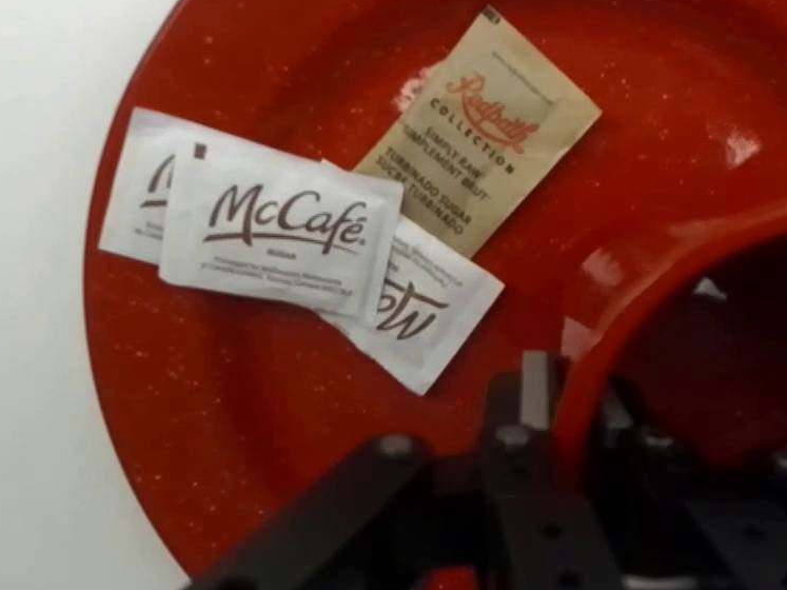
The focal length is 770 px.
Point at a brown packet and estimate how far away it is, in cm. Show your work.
Position in the image: (486, 143)
Endpoints: (405, 213), (546, 58)
Span in the image = √((546 − 405)² + (213 − 58)²) = 210 px
Physical span ≈ 5.7 cm
Distance = focal length × physical span ÷ span in the image = 770 × 5.7 ÷ 210 = 20.9 cm
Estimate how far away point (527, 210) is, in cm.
22.3
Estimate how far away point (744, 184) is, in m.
0.21
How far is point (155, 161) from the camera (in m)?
0.21
